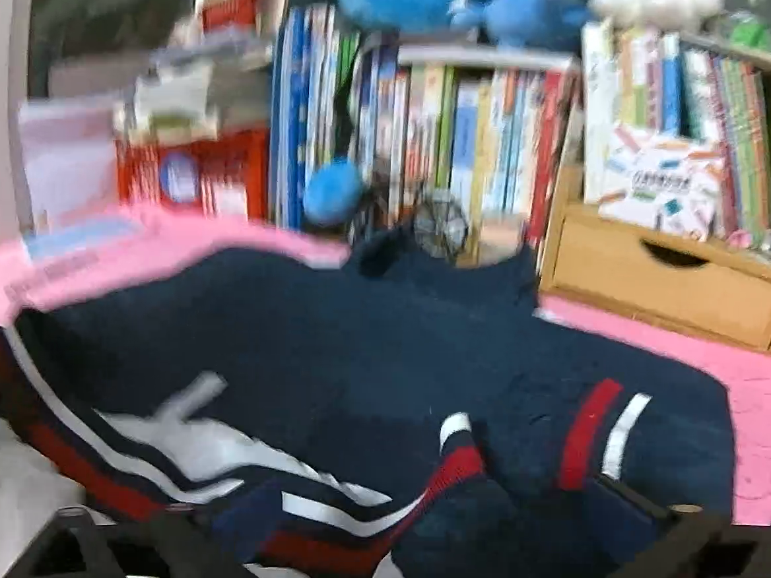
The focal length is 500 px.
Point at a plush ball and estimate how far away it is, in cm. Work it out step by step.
Location: (333, 192)
Endpoints: (317, 225), (349, 161)
Size in pixels = √((349 − 317)² + (225 − 161)²) = 72 px
Actual size ≈ 8.0 cm
Distance from the camera = focal length × actual size ÷ size in pixels = 500 × 8.0 ÷ 72 = 55.6 cm
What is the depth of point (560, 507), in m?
0.22
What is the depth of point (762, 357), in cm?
39.8
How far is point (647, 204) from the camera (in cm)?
41.6
